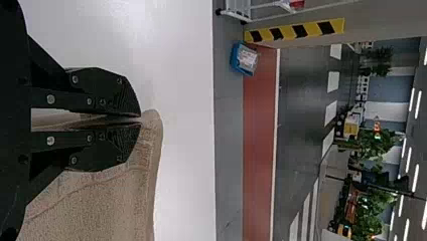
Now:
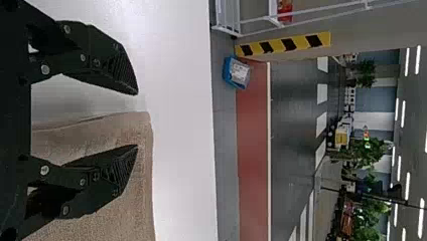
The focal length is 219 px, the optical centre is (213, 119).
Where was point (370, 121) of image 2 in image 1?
[382, 111]
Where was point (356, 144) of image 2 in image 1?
[365, 134]
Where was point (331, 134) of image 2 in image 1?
[341, 123]
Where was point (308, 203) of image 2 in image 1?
[312, 191]
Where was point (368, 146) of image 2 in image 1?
[378, 136]
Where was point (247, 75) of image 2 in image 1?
[255, 62]
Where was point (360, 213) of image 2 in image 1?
[364, 202]
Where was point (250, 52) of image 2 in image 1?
[259, 38]
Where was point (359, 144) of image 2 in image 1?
[368, 134]
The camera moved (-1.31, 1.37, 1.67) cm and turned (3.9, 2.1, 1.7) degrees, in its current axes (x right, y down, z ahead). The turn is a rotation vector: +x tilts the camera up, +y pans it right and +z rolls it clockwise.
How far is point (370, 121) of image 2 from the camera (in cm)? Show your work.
Same point in image 1: (382, 111)
Lens distortion: small
With the camera's turn undone = (382, 111) rotated by (-3.9, -2.1, -1.7) degrees = (369, 121)
Shift in x = 369 - 370 = -1 px, too small to triangulate
Estimated depth ≈ 1265.0 cm
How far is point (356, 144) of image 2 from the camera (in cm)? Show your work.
Same point in image 1: (365, 134)
Lens distortion: small
With the camera's turn undone = (365, 134) rotated by (-3.9, -2.1, -1.7) degrees = (355, 144)
Shift in x = 355 - 356 = -1 px, too small to triangulate
Estimated depth ≈ 817.8 cm
